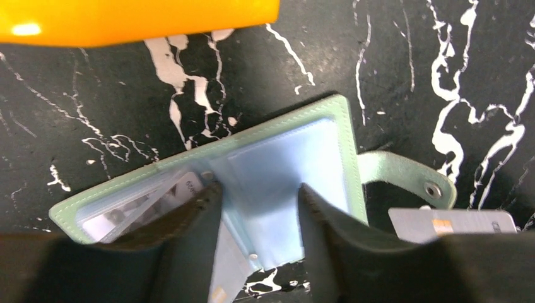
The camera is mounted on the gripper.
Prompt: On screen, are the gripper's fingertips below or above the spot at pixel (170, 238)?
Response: The gripper's fingertips appear above the spot at pixel (170, 238) in the photo.

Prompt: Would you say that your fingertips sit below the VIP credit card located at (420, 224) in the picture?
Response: No.

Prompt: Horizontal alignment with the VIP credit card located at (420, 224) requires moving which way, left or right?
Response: The answer is right.

